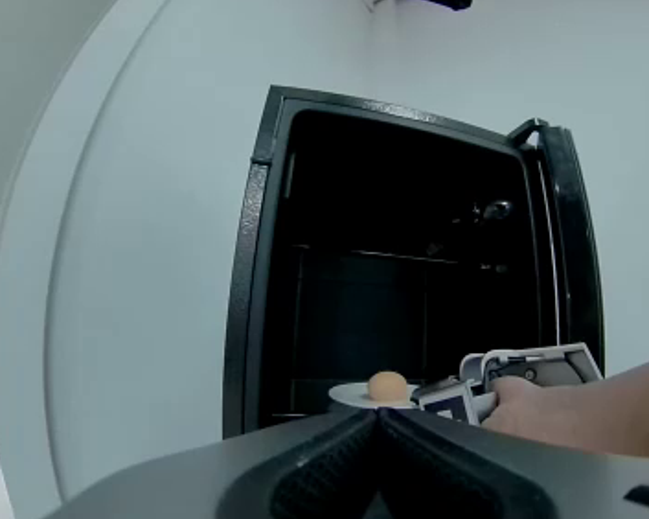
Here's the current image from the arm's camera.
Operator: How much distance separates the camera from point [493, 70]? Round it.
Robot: The depth is 85 cm.
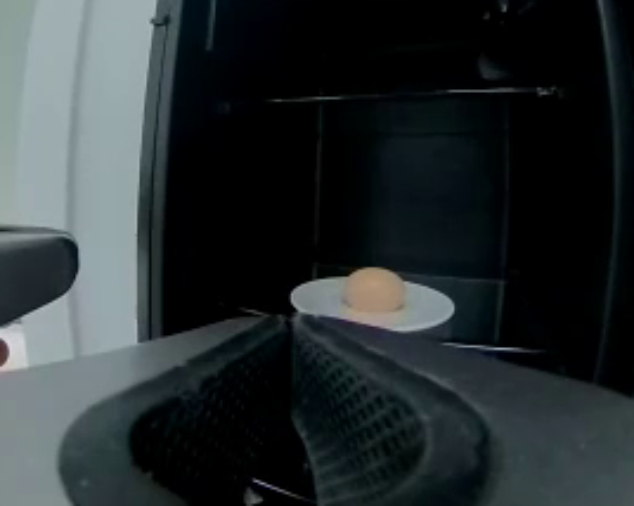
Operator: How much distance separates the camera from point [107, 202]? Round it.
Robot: The depth is 60 cm.
